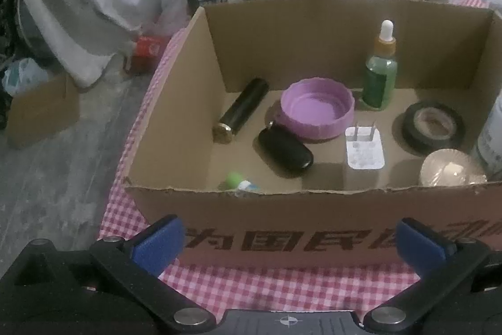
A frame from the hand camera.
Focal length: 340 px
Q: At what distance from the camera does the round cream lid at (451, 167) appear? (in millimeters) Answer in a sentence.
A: In camera coordinates, the round cream lid at (451, 167) has a depth of 232 millimeters.
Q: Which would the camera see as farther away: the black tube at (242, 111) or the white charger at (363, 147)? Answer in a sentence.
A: Comparing the black tube at (242, 111) with the white charger at (363, 147), the object at greater depth is the black tube.
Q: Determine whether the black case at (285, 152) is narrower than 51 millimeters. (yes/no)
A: yes
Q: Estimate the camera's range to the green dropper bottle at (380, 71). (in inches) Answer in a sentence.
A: From where the picture was taken, the green dropper bottle at (380, 71) is about 11.9 inches away.
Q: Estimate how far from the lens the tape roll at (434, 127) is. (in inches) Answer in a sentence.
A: The tape roll at (434, 127) is at a depth of 12.4 inches.
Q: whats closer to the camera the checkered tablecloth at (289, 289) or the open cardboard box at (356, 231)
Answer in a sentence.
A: In the depth comparison of the checkered tablecloth at (289, 289) and the open cardboard box at (356, 231), the closer one is the open cardboard box.
